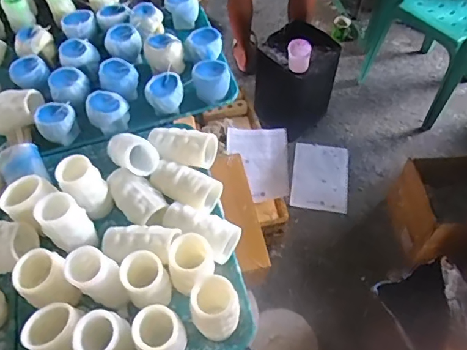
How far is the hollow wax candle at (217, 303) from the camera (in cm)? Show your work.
Opposite edges: (214, 274), (214, 341)
True size ~ 9.4 cm
Size in pixels = 341 - 274 = 67 px
Focal length ~ 440 px
Depth = focal length * true size / size in pixels = 440 * 9.4 / 67 = 61.7 cm
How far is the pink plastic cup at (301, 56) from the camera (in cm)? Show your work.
Opposite edges: (299, 38), (299, 73)
True size ~ 11.6 cm
Size in pixels = 73 - 38 = 35 px
Depth = focal length * true size / size in pixels = 440 * 11.6 / 35 = 145.8 cm
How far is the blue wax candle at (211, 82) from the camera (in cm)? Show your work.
Opposite edges: (211, 59), (211, 104)
True size ~ 9.0 cm
Size in pixels = 104 - 59 = 45 px
Depth = focal length * true size / size in pixels = 440 * 9.0 / 45 = 88.0 cm
